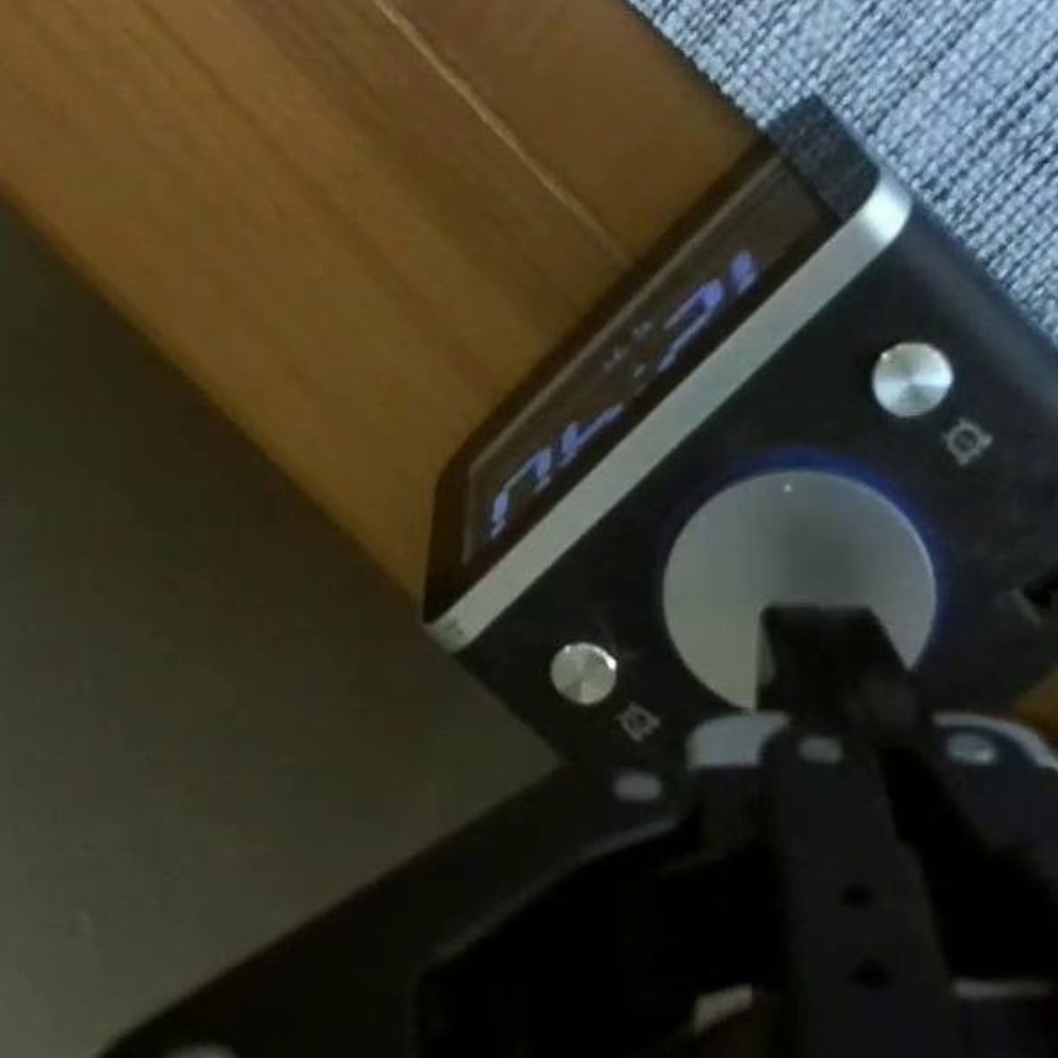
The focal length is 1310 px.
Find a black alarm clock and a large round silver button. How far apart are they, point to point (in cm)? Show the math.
Black alarm clock: pixel (990, 543), depth ≈ 18.5 cm
Large round silver button: pixel (759, 550), depth ≈ 18.7 cm
Offset across the image ≈ 3.2 cm
Depth offset = 18.7 - 18.5 = 0.2 cm
Distance = √(offset across the image² + depth offset²) = √(3.2² + 0.2²) = 3.2 cm
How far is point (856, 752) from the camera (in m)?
0.128
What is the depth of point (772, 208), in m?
0.202
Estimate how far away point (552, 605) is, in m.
0.198
